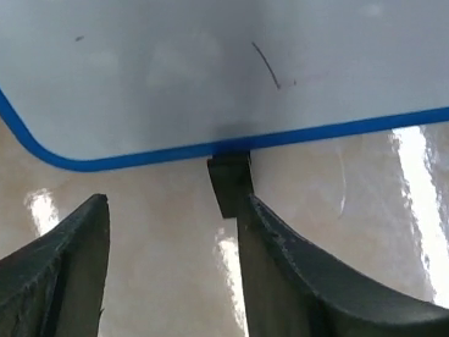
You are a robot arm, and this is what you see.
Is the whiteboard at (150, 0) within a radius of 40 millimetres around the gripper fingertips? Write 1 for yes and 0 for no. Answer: 0
